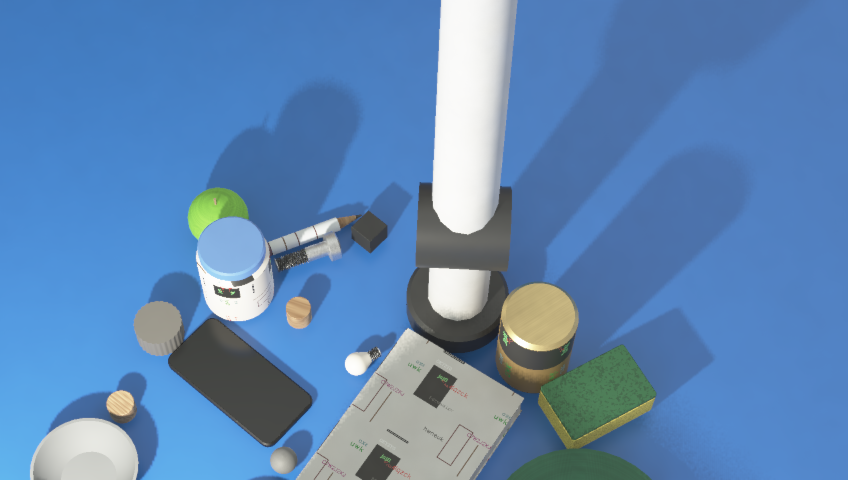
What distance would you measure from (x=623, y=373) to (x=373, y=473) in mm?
266

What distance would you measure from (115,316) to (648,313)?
54.8 cm

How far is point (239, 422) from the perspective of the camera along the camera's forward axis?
5.232 feet

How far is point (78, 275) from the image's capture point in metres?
1.68

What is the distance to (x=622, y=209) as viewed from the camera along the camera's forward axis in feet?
5.67

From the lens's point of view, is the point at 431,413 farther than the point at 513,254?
No

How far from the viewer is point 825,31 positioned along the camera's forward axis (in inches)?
72.58

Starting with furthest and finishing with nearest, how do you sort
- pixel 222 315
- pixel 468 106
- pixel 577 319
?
1. pixel 222 315
2. pixel 577 319
3. pixel 468 106

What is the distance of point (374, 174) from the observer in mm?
1743

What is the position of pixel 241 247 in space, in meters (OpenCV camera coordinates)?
(-0.178, 0.007, 1.581)

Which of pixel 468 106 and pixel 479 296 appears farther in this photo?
pixel 479 296

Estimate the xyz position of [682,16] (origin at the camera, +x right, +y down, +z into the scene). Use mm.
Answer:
(296, -256, 1850)

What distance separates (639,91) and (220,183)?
0.47 m

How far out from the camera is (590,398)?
1.58 m

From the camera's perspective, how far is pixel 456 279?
5.066 feet

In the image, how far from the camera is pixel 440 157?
141.7 cm

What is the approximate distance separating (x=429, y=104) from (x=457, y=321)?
286 millimetres
